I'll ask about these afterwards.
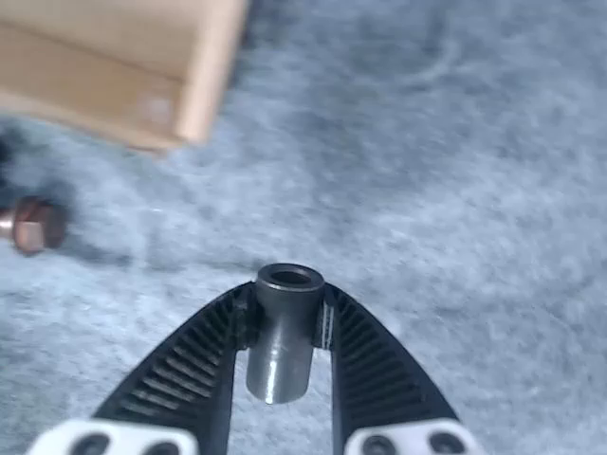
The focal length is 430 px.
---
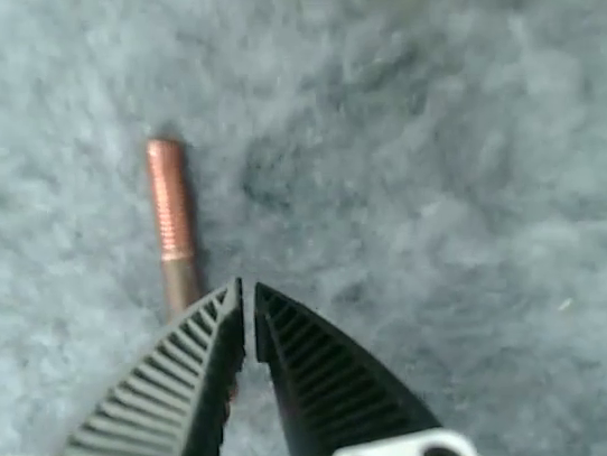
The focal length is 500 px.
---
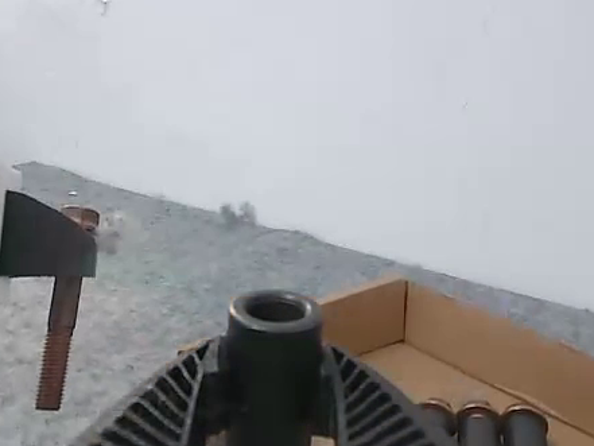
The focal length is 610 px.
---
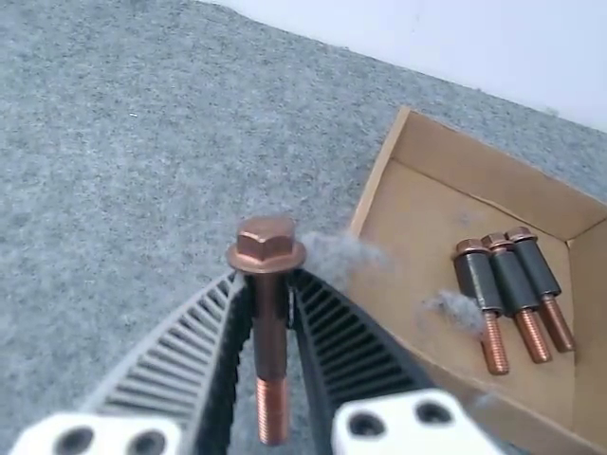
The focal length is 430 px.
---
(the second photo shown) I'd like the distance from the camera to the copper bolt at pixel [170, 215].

5.0 inches

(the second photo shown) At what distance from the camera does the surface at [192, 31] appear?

5.0 inches

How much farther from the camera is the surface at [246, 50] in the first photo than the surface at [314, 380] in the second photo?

1.0 inches

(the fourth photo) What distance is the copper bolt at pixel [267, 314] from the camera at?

4.4 inches

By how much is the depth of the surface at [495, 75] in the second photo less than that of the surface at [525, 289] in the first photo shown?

1.5 inches

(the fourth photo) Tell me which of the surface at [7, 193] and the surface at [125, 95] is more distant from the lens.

the surface at [125, 95]

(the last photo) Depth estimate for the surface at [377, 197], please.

10.2 inches

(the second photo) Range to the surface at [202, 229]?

5.2 inches

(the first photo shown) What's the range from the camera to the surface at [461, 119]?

5.1 inches

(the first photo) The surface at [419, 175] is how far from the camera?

5.5 inches

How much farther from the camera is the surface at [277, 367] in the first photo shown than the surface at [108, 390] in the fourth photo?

1.3 inches

